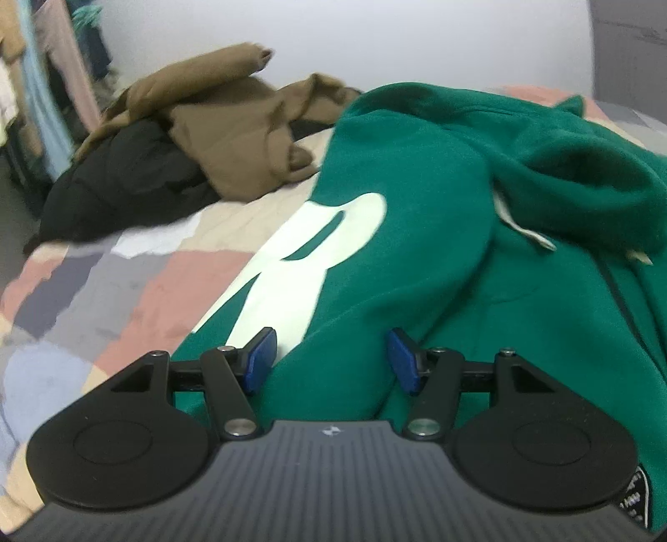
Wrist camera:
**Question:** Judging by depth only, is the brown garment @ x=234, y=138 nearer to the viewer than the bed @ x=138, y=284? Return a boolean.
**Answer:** False

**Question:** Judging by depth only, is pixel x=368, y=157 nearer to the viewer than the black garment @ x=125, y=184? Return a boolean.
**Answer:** True

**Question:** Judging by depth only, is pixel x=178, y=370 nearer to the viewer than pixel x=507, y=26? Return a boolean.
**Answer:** True

